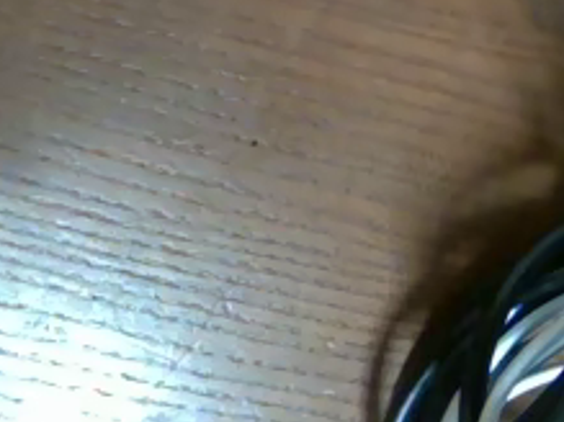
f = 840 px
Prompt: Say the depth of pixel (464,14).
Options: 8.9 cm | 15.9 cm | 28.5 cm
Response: 15.9 cm

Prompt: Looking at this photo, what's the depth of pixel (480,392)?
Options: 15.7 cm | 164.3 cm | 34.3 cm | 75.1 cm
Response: 15.7 cm

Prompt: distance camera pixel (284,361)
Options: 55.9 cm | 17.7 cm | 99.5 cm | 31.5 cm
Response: 17.7 cm

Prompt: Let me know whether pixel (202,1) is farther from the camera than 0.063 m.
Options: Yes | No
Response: Yes

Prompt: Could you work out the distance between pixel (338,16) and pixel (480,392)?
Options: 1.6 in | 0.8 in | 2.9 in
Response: 2.9 in

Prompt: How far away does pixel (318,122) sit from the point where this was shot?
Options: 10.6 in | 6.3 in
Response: 6.3 in

